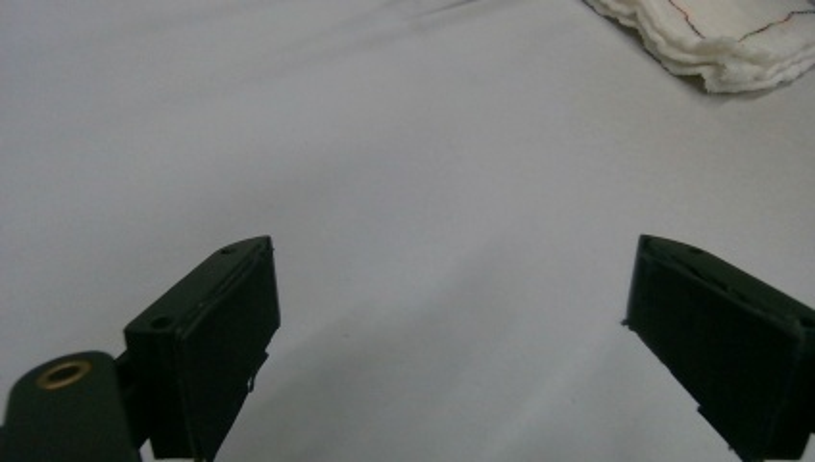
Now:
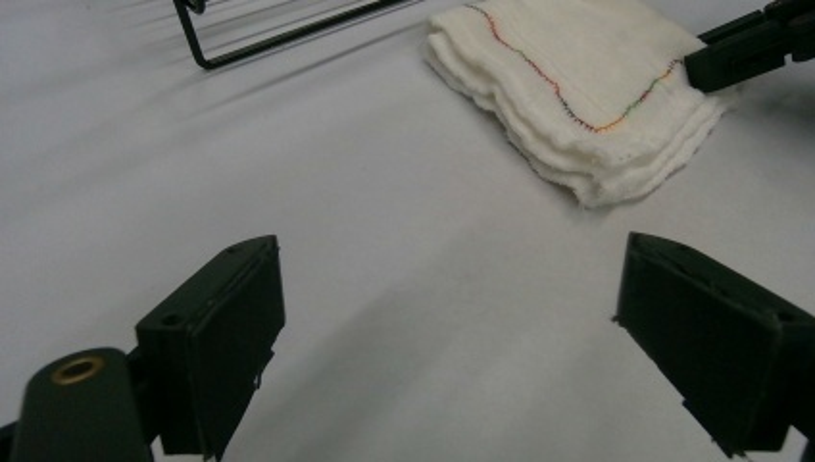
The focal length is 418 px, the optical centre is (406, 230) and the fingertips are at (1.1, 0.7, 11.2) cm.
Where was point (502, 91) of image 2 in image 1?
[643, 10]
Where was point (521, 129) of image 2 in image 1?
[657, 37]
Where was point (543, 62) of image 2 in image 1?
out of view
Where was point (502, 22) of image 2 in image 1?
out of view
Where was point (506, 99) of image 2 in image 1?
[645, 16]
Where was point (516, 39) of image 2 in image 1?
out of view
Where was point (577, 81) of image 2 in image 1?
[703, 13]
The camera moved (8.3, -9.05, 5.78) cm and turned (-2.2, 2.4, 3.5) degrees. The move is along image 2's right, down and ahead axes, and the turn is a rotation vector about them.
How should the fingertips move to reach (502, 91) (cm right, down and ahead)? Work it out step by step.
In image 1: (643, 10)
Lens distortion: small
Without the rotation = (643, 10) rotated by (2.2, -2.4, -3.5) degrees = (611, -19)
Parallax in y = -19 - 91 = -110 px
Pixels from centre = -19 - 230 = -249 px
Depth = (focal length * move down - pixels from centre * move ahead) / parallax = (418 * (-9.05) - (-249) * 5.78) / (-110) = (-3782.9 - (-1439.22)) / (-110) = -2343.68 / (-110) = 21.3 cm
Right of the camera = (x - centre x) * depth / focal length = (502 - 406) * 21.3 / 418 = 4.9 cm
Down from the camera = (y - centre y) * depth / focal length = (91 - 230) * 21.3 / 418 = -7.1 cm
From the fingertips = (right, down, depth) - fingertips = (4.9, -7.1, 21.3) - (1.1, 0.7, 11.2) = (3.8, -7.8, 10.1) cm
Between the fingers? no
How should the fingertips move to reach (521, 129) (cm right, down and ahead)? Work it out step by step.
In image 1: (657, 37)
Lens distortion: small
Without the rotation = (657, 37) rotated by (2.2, -2.4, -3.5) degrees = (626, 7)
Parallax in y = 7 - 129 = -122 px
Pixels from centre = 7 - 230 = -223 px
Depth = (focal length * move down - pixels from centre * move ahead) / parallax = (418 * (-9.05) - (-223) * 5.78) / (-122) = (-3782.9 - (-1288.94)) / (-122) = -2493.96 / (-122) = 20.4 cm
Right of the camera = (x - centre x) * depth / focal length = (521 - 406) * 20.4 / 418 = 5.6 cm
Down from the camera = (y - centre y) * depth / focal length = (129 - 230) * 20.4 / 418 = -4.9 cm
From the fingertips = (right, down, depth) - fingertips = (5.6, -4.9, 20.4) - (1.1, 0.7, 11.2) = (4.5, -5.6, 9.2) cm
Between the fingers? no
